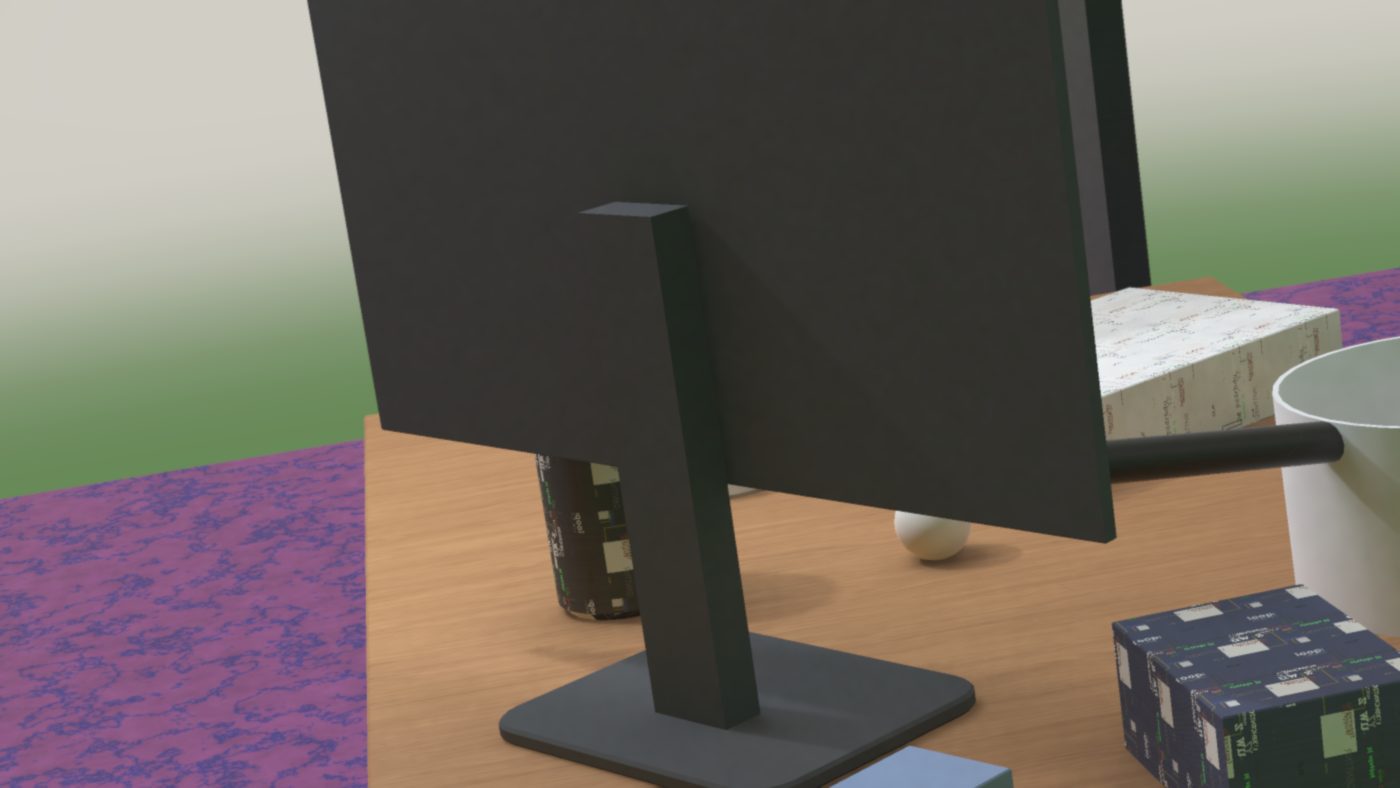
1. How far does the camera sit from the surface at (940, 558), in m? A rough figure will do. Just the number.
1.7
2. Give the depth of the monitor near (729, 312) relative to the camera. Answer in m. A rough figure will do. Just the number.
1.4
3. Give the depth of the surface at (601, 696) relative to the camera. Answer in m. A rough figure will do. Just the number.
1.5
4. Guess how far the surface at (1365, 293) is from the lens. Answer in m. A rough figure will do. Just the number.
6.1
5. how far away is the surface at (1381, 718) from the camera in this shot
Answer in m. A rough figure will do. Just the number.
1.2
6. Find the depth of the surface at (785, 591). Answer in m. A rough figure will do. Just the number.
1.7
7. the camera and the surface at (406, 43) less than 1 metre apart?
No.
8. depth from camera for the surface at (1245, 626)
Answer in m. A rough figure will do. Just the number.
1.3
